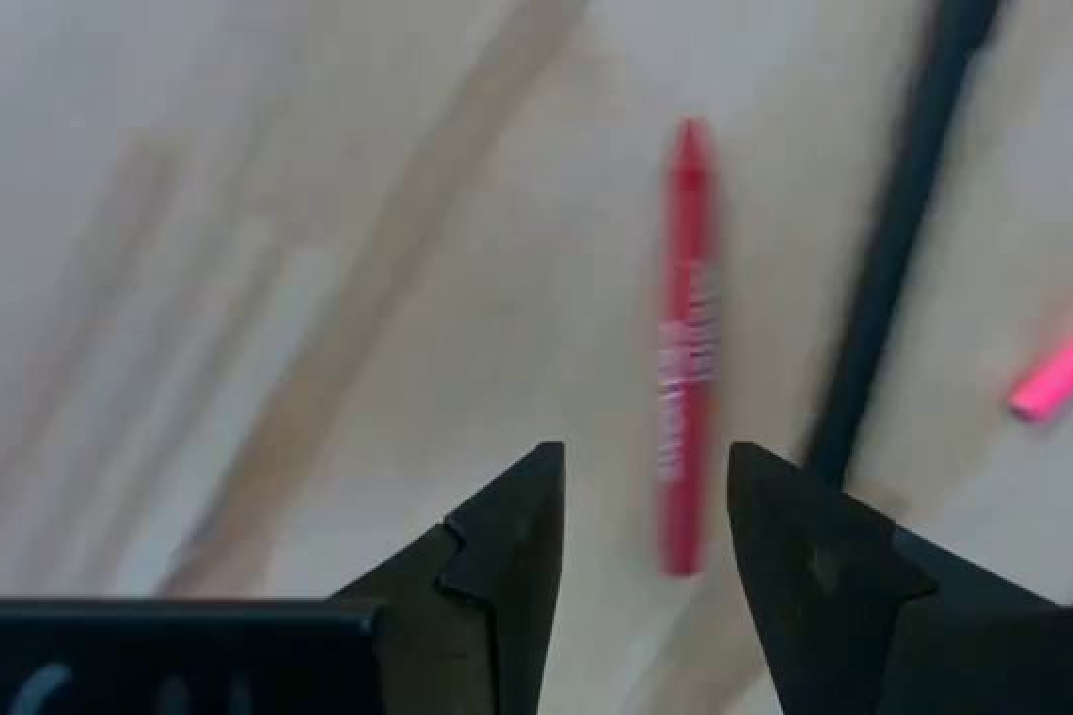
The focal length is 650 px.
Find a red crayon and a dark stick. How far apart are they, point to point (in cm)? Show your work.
Red crayon: at (688, 300), depth ≈ 12.5 cm
Dark stick: at (944, 80), depth ≈ 12.1 cm
Gap across the image ≈ 6.4 cm
Depth gap = 12.5 − 12.1 = 0.4 cm
Total distance = √(gap across the image² + depth gap²) = √(6.4² + 0.4²) = 6.4 cm
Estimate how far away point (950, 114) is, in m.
0.12
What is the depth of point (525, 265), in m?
0.12
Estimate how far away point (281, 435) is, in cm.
11.9
